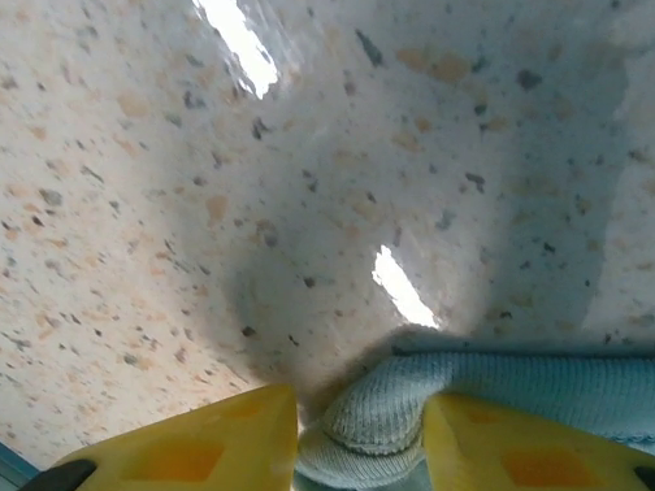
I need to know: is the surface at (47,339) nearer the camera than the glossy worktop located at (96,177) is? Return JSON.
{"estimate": false}
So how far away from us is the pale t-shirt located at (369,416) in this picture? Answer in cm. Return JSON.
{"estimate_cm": 8.7}
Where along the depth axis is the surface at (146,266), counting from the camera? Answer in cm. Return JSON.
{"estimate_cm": 8.5}
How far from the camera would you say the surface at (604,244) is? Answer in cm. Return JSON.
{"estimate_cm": 6.5}
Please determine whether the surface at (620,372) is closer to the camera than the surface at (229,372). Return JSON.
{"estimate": true}
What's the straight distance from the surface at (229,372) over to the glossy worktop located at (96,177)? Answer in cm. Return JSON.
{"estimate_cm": 4.3}
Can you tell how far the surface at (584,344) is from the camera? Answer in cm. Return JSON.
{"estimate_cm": 7.6}
